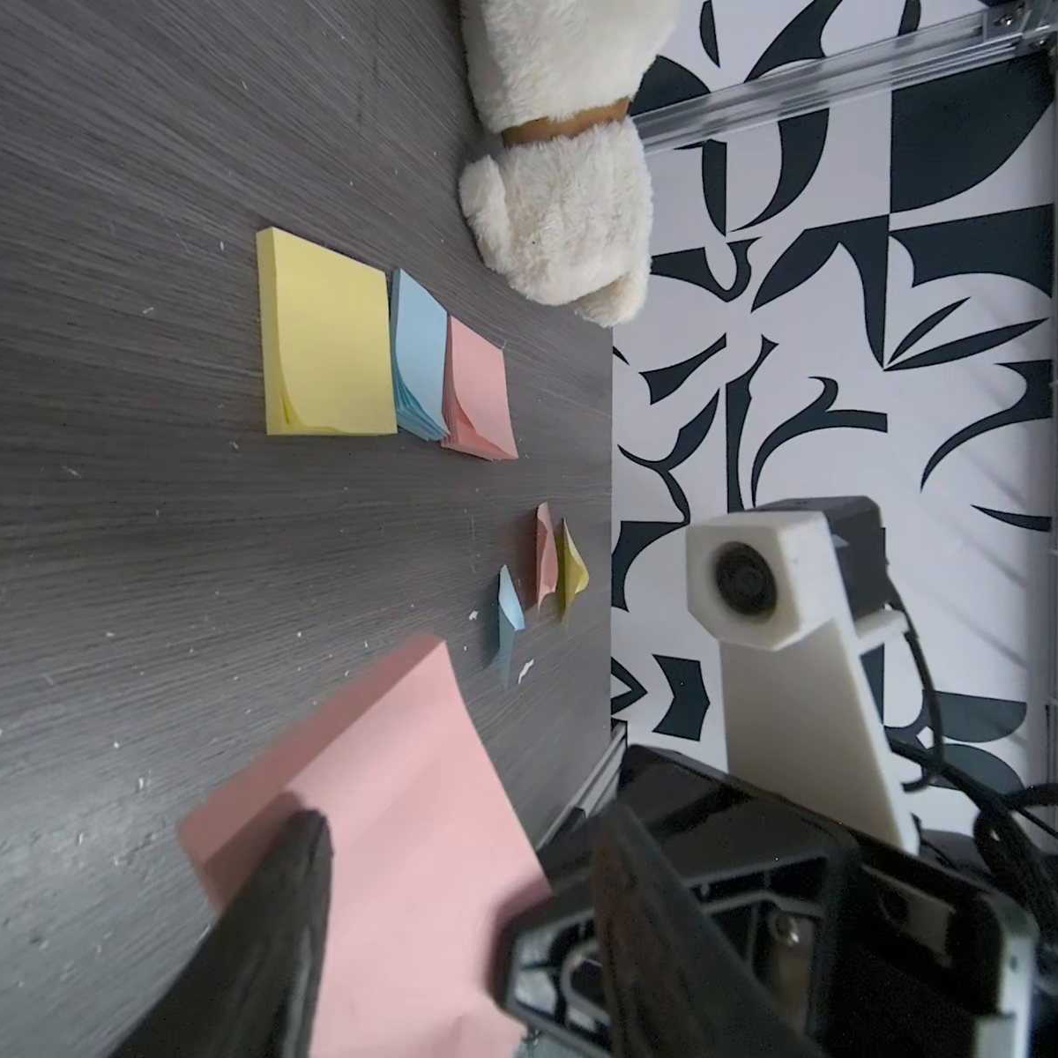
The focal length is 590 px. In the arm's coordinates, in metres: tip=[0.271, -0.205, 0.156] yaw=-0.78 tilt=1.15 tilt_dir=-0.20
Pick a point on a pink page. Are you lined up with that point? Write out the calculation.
Pink page: at (383, 758)
Where the gripper would land if lowered straight down: (391, 828)
Offset right in the picture ≈ -0.003 m
Offset up in the picture ≈ 0.011 m
Picture right, in the arm's axes = (cos(yaw), sin(yaw)) = (cos(-0.78), sin(-0.78)) = (0.711, -0.703)
Picture up, in the arm's axes = (-sin(yaw), cos(yaw)) = (0.703, 0.711)
Move = offset right × picture right + offset up × picture up = -0.003 × (0.711, -0.703) + 0.011 × (0.703, 0.711) = (0.006, 0.010) m
Target = tip + move = (0.271, -0.205) + (0.006, 0.010) = (0.277, -0.195) m
Length of the move = √(0.006² + 0.010²) = 0.012 m
Lined up (within 0.02 m)? 0.012 < 0.02, so yes
